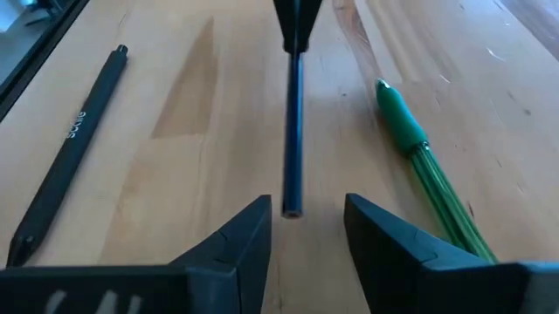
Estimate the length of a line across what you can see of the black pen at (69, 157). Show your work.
Actual size ≈ 1.1 cm
Opposite edges: (58, 152), (78, 162)
Size in the image = sqrt((78 - 58)^2 + (162 - 152)^2) = 22 px
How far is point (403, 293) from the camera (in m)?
0.064
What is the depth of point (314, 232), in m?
0.110
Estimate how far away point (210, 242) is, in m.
0.068
